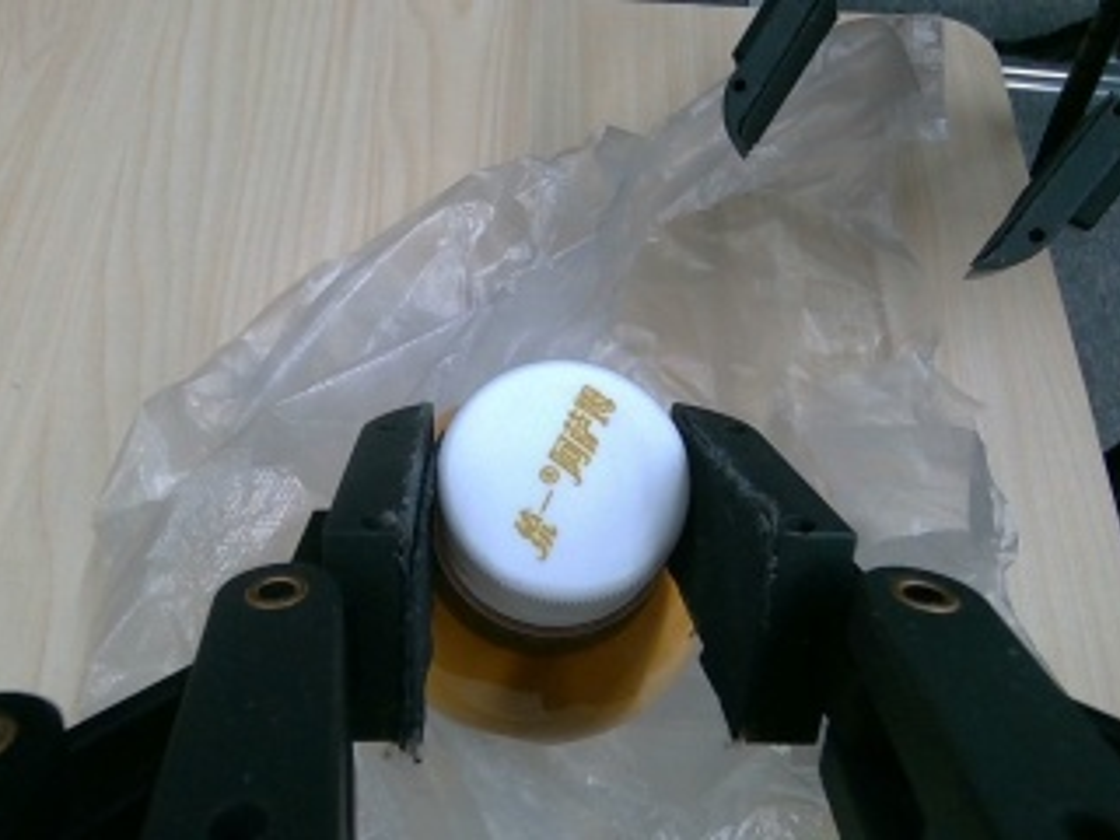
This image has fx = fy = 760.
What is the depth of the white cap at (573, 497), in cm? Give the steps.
Real size ≈ 2.9 cm
Edges: (442, 497), (687, 497)
Size in the image = 687 - 442 = 245 px
Distance from the camera = focal length · real size / size in the image = 760 · 2.9 / 245 = 9.0 cm
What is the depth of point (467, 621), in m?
0.095
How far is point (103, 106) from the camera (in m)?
0.321
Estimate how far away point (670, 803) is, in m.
0.220
